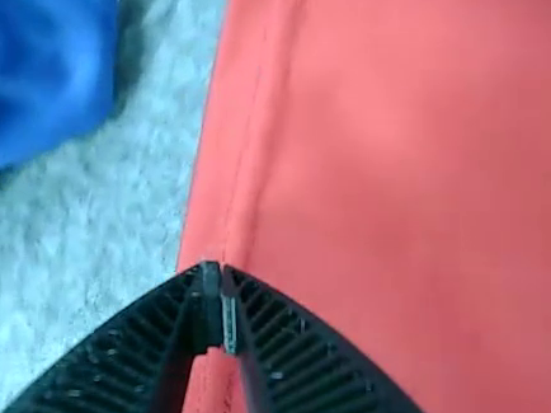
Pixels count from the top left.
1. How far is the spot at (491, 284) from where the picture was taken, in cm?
The camera is 14.9 centimeters from the spot at (491, 284).
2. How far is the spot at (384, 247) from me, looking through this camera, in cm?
The depth is 14.8 centimeters.
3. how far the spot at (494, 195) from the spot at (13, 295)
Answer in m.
It's about 0.129 meters.
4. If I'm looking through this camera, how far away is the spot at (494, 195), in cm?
The camera is 15.0 centimeters from the spot at (494, 195).
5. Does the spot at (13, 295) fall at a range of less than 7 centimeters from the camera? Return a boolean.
False
